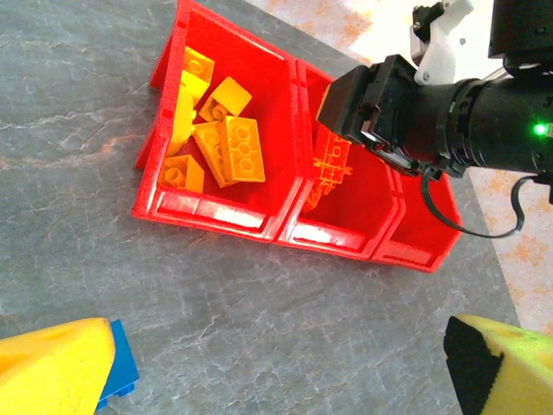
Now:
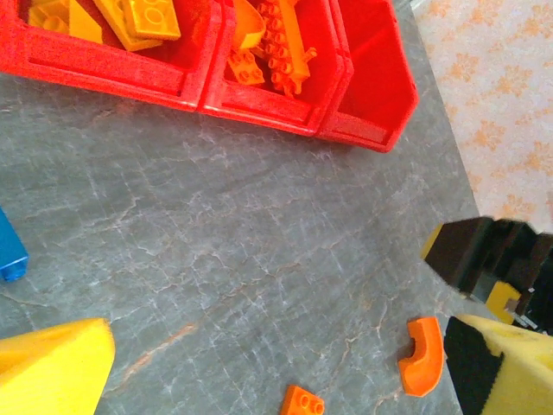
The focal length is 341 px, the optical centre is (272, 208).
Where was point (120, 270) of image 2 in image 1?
[197, 385]
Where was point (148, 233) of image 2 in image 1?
[221, 349]
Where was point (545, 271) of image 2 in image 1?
out of view
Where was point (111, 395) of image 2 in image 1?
out of view
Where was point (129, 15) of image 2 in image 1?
[227, 164]
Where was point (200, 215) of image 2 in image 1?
[264, 333]
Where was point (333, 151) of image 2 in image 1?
[380, 269]
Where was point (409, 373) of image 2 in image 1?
out of view
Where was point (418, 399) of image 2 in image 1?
out of view
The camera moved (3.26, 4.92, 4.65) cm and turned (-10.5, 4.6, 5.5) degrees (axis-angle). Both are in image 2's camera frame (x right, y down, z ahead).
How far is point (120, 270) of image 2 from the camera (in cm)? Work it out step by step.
In image 1: (197, 385)
Lens distortion: small
With the camera's turn undone = (197, 385) rotated by (10.5, -4.6, -5.5) degrees = (188, 321)
Shift in x = 188 - 120 = 68 px
Pixels from centre = 188 - 272 = -84 px
Depth = (focal length · move right - pixels from centre · move ahead) / shift = (341 · 3.26 - (-84) · 4.65) / 68 = (1111.66 - (-390.6)) / 68 = 1502.26 / 68 = 22.1 cm
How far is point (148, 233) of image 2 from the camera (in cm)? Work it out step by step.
In image 1: (221, 349)
Lens distortion: small
With the camera's turn undone = (221, 349) rotated by (10.5, -4.6, -5.5) degrees = (207, 287)
Shift in x = 207 - 148 = 59 px
Pixels from centre = 207 - 272 = -65 px
Depth = (focal length · move right - pixels from centre · move ahead) / shift = (341 · 3.26 - (-65) · 4.65) / 59 = (1111.66 - (-302.25)) / 59 = 1413.91 / 59 = 24.0 cm
